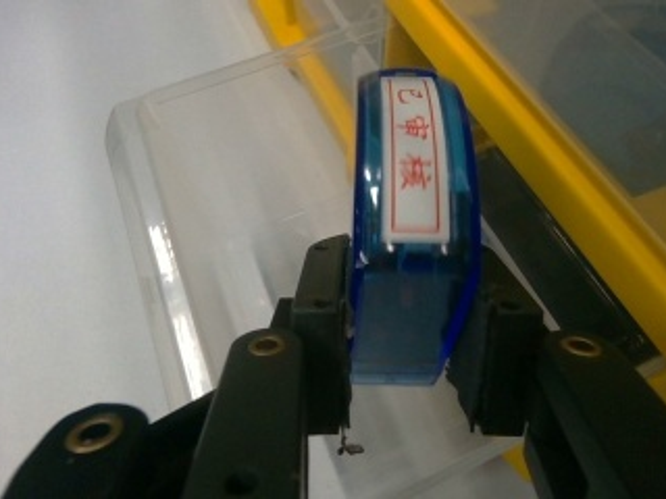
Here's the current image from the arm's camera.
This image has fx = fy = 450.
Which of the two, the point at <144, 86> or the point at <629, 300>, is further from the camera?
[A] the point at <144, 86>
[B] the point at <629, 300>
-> [A] the point at <144, 86>
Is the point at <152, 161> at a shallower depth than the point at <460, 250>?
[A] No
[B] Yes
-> [A] No
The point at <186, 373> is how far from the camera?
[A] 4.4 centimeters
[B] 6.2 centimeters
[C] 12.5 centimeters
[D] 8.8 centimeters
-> [D] 8.8 centimeters
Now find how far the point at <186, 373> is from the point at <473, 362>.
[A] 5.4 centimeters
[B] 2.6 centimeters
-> [A] 5.4 centimeters
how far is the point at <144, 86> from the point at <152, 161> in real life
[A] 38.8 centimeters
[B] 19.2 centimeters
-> [B] 19.2 centimeters
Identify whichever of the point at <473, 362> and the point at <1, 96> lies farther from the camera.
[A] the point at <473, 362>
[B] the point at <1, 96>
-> [B] the point at <1, 96>
